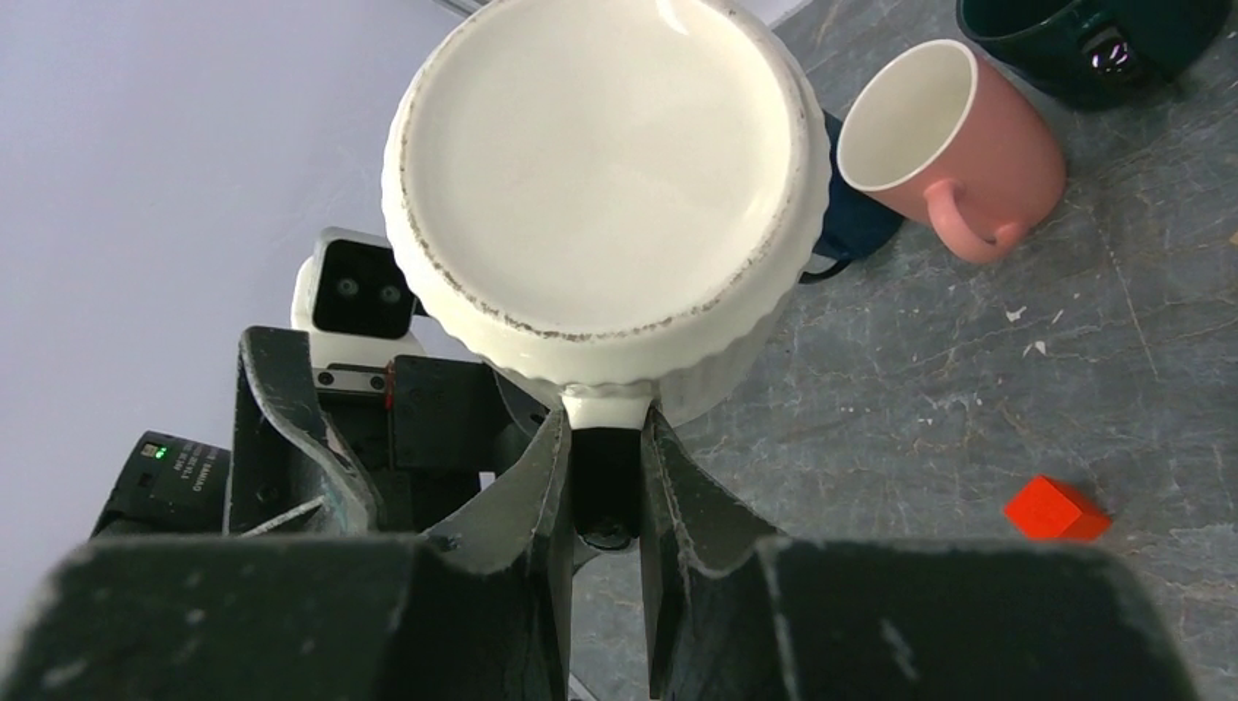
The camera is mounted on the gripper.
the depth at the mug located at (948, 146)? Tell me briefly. The mug located at (948, 146) sits 29.4cm from the camera.
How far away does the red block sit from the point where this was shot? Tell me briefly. From the lens, the red block is about 28.0cm away.
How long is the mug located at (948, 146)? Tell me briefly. At full length, the mug located at (948, 146) measures close to 12.0cm.
